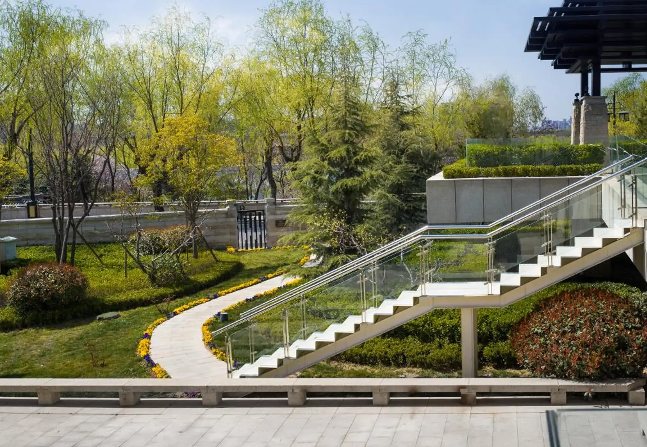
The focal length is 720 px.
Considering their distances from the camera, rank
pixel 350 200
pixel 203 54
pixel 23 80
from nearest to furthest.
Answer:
1. pixel 350 200
2. pixel 23 80
3. pixel 203 54

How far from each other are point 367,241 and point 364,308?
6.58 m

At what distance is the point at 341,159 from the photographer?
1927 cm

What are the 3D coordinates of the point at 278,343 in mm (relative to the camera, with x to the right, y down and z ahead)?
(-756, 2033, 12386)

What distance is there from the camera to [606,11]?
21325 millimetres

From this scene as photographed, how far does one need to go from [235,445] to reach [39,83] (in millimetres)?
19818

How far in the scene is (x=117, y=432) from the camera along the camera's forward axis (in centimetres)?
976

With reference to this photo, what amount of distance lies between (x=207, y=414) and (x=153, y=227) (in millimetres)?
18842

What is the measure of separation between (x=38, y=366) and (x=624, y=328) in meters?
10.9

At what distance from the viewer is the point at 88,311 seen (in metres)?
18.7

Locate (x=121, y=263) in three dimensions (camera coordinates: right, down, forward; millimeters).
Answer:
(-6702, 1320, 24387)

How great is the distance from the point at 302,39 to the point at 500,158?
60.9 ft

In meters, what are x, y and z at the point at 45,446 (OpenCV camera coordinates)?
(-3.51, 2.81, 9.41)

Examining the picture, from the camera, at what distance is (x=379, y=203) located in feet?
69.7

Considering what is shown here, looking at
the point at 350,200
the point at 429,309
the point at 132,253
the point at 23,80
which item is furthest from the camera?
the point at 23,80

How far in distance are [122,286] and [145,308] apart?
211 cm

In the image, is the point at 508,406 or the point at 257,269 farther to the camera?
the point at 257,269

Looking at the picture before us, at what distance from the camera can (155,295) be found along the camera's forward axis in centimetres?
2004

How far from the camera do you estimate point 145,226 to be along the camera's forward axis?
28.3 m

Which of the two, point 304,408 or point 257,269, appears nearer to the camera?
point 304,408

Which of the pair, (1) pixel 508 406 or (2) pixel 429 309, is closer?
(1) pixel 508 406

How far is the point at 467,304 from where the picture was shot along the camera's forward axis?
11.5 m

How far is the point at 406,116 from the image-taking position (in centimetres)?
2604
